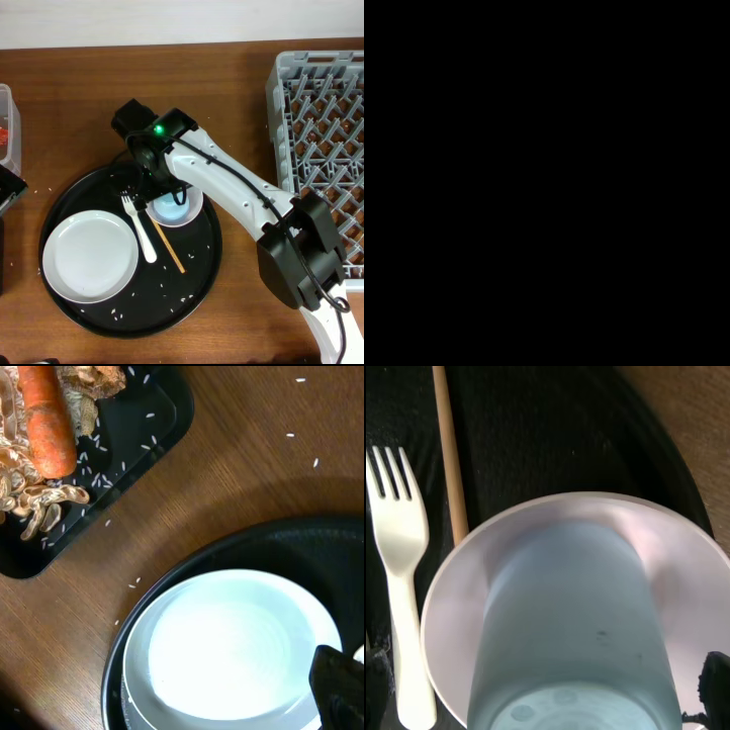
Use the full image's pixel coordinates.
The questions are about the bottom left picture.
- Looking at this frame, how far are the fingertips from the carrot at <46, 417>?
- 18.5 cm
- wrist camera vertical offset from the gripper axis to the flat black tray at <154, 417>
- up: 5.3 cm
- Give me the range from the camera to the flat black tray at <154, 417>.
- 24.6 cm
